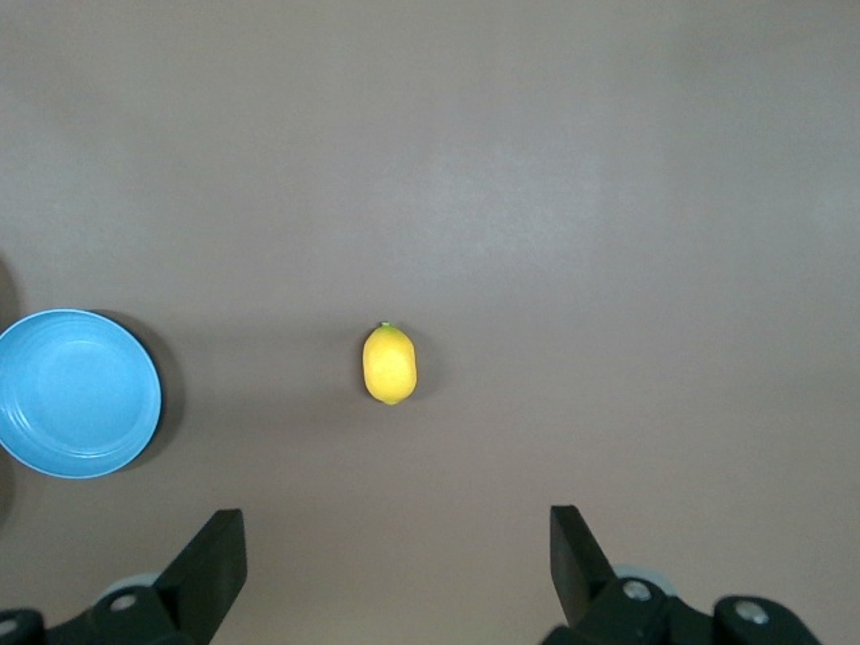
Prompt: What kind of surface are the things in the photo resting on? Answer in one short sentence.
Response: They are resting on a plain, smooth greyish-beige surface.

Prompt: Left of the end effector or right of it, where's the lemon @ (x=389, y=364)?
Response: Left.

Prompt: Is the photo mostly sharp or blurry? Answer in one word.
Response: Sharp

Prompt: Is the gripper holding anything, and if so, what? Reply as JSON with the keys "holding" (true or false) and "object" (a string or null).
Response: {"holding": false, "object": null}

